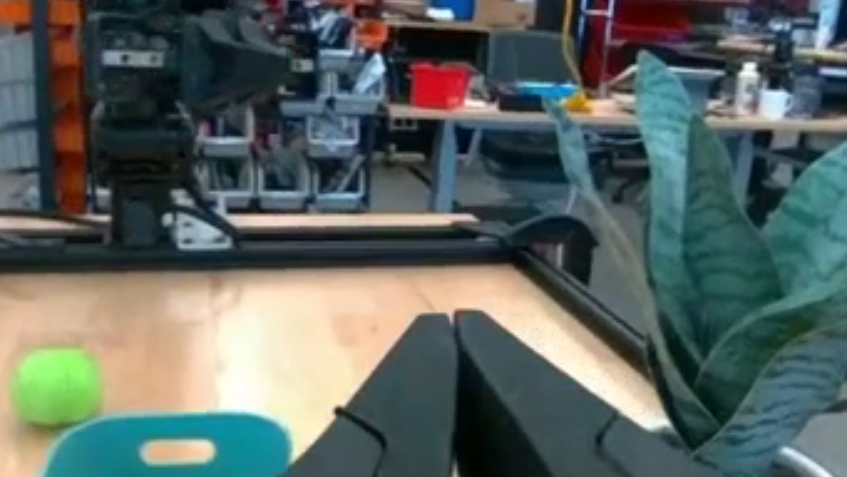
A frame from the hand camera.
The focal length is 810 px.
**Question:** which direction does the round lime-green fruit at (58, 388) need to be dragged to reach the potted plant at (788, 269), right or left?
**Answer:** right

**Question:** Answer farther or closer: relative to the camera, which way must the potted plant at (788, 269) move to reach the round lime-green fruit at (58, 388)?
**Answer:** farther

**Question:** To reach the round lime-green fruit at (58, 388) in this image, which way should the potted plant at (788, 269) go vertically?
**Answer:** down

